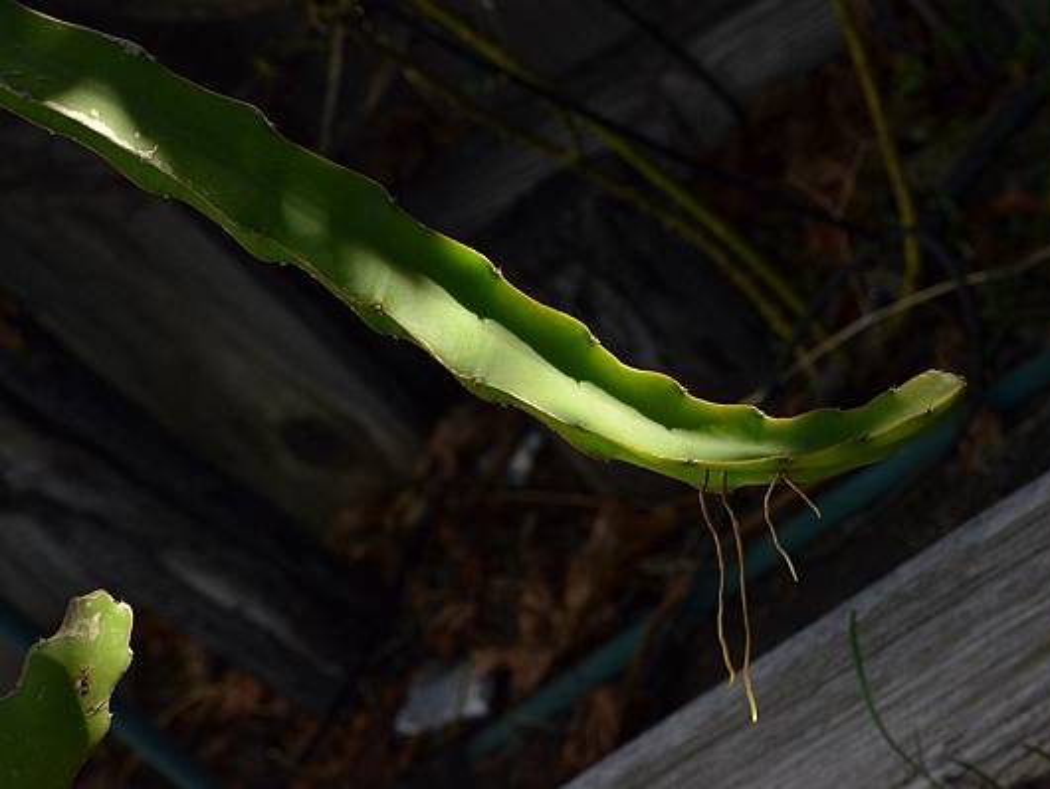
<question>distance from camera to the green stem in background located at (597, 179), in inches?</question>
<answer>55 in</answer>
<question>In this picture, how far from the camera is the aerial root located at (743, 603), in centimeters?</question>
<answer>97 cm</answer>
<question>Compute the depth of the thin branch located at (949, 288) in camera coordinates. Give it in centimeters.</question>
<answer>139 cm</answer>
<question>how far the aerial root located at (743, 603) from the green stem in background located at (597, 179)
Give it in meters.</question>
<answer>0.47 m</answer>
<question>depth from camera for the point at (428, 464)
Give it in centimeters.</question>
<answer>157 cm</answer>
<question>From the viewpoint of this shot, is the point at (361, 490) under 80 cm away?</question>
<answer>No</answer>
